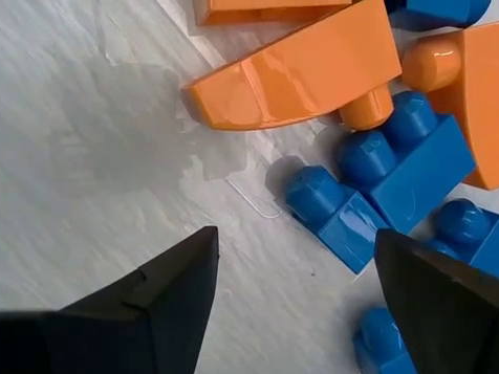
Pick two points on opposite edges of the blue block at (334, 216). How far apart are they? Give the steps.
Actual span: about 3.0 cm
Edge pixels: (317, 235), (357, 192)
Apparent span = sqrt((357 - 317)^2 + (235 - 192)^2) = 59 px
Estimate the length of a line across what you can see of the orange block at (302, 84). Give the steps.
Actual span: about 3.6 cm
Edge pixels: (281, 39), (317, 116)
Apparent span = sqrt((317 - 281)^2 + (116 - 39)^2) = 85 px
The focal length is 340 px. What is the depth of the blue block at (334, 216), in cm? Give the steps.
Distance = focal length * actual span / apparent span = 340 * 3.0 / 59 = 17.3 cm
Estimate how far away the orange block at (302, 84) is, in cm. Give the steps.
Distance = focal length * actual span / apparent span = 340 * 3.6 / 85 = 14.4 cm
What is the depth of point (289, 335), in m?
0.22
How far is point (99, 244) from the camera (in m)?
0.17
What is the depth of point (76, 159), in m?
0.15
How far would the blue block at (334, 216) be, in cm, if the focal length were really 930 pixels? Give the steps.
Distance = focal length * actual span / apparent span = 930 * 3.0 / 59 = 47.3 cm
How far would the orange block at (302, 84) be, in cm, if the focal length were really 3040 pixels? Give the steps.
Distance = focal length * actual span / apparent span = 3040 * 3.6 / 85 = 128.8 cm
